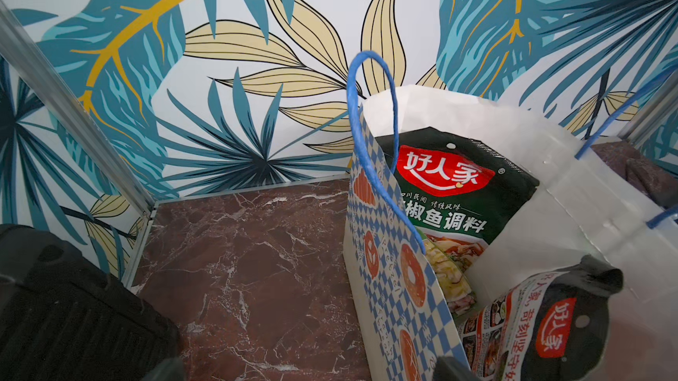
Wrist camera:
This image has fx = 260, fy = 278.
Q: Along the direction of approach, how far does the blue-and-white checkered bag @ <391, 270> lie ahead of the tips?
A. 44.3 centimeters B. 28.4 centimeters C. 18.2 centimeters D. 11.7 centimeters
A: D
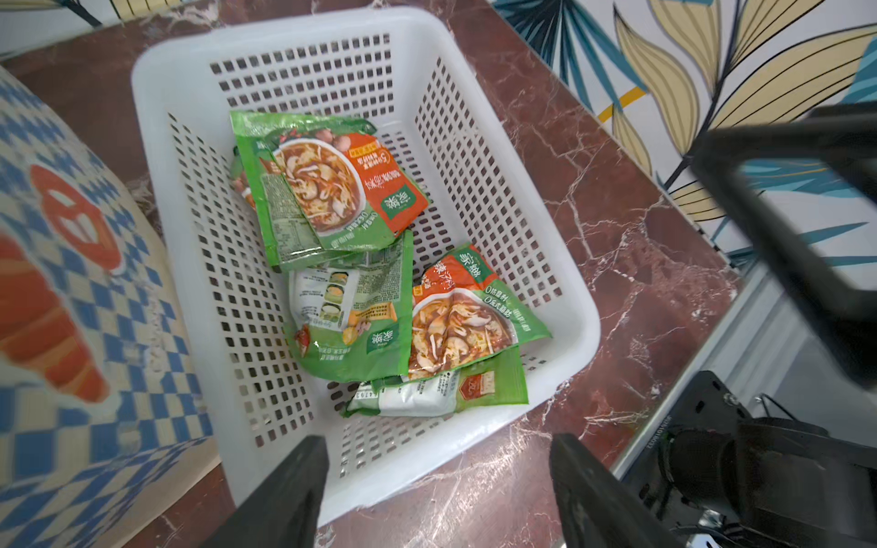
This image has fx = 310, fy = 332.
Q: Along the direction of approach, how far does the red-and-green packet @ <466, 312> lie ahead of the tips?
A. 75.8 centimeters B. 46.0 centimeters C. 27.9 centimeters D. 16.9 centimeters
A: D
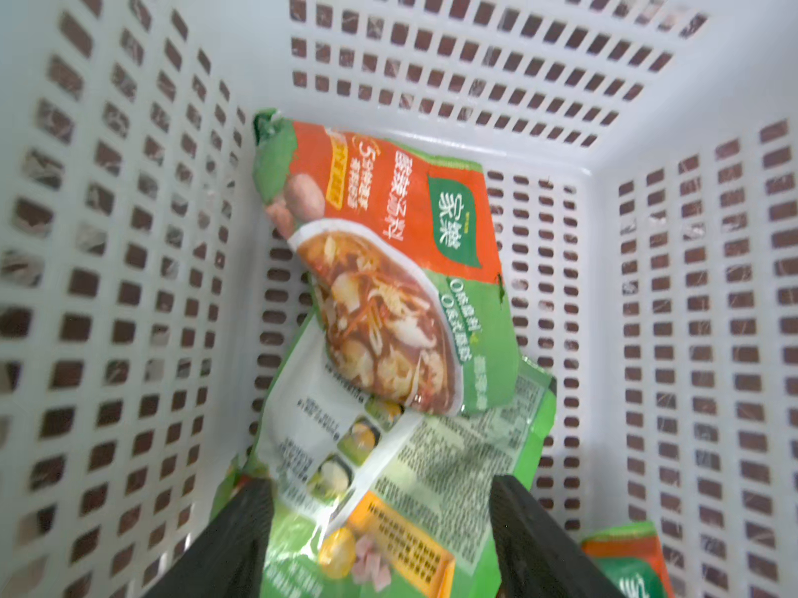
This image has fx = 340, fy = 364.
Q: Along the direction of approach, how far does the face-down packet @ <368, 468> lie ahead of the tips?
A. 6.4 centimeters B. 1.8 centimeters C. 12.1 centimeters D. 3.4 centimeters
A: D
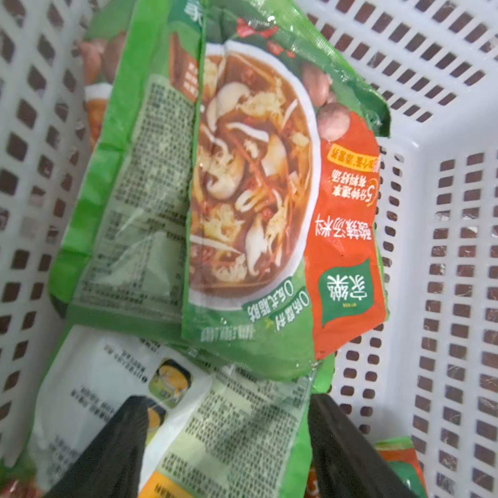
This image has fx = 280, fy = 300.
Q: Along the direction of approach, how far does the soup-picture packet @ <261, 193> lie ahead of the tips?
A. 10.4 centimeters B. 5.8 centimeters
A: B
